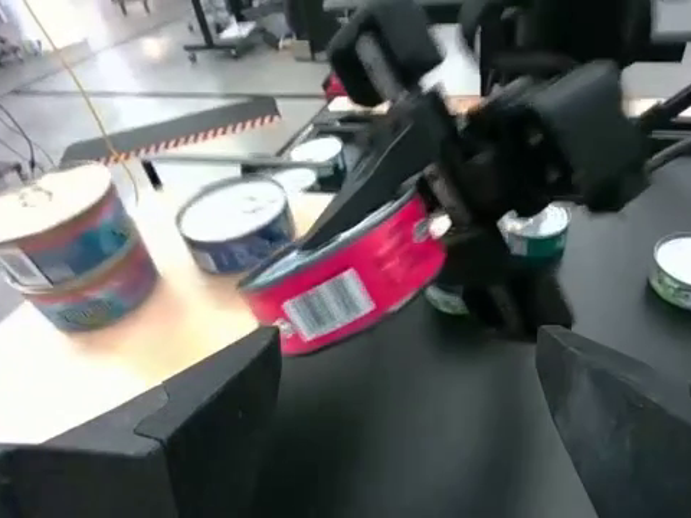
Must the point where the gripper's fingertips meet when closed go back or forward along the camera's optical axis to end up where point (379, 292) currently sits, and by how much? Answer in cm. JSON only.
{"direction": "forward", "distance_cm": 5.5}

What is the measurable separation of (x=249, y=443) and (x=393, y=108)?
17.4 centimetres

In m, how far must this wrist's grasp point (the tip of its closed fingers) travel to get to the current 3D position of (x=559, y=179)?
0.127

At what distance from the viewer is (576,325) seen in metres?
0.434

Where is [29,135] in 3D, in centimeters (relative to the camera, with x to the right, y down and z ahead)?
(-226.5, -88.4, 343.6)

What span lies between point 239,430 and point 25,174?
3410 mm

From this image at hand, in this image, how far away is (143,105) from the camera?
3613 mm

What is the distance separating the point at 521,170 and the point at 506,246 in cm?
3.8

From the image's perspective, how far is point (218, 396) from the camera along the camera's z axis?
2.83 inches

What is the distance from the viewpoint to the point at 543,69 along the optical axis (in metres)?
0.231

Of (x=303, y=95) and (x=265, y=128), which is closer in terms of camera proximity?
(x=265, y=128)

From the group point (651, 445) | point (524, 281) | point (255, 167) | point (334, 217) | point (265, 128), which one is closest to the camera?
point (651, 445)

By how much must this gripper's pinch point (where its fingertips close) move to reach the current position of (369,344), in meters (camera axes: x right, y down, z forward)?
(0.008, 0.065, 0.353)

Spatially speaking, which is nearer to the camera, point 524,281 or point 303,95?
point 524,281

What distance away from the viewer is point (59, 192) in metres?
0.315

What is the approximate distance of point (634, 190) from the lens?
0.183 metres

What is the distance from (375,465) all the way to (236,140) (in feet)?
9.027

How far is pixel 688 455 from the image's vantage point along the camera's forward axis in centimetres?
6.0

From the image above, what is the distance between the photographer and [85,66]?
4.698 meters

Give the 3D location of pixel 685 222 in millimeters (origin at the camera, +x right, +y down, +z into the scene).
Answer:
(392, -42, 514)

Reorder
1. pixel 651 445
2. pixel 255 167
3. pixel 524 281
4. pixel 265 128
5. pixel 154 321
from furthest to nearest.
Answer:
pixel 265 128 → pixel 255 167 → pixel 154 321 → pixel 524 281 → pixel 651 445

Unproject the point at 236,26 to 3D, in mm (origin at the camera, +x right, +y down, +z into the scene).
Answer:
(-1024, -2199, 4457)

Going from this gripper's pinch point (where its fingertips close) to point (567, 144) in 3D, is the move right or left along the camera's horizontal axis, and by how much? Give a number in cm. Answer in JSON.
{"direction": "right", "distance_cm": 7.1}

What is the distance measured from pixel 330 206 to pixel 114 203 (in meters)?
0.169

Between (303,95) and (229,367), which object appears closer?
(229,367)

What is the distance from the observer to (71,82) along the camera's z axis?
4.316 m

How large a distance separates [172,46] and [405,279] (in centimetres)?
540.3
